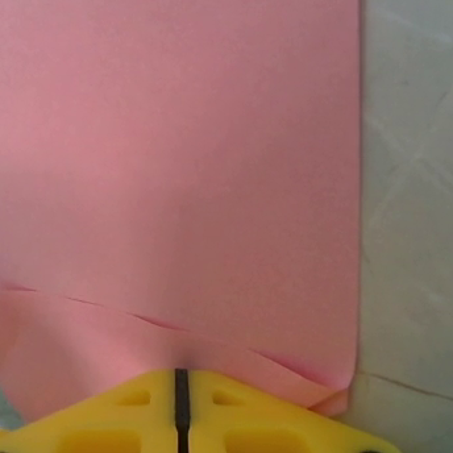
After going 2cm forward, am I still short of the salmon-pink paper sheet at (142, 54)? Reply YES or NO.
NO

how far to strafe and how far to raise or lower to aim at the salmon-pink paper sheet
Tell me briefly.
Approximately 1cm to the left and 6cm up.

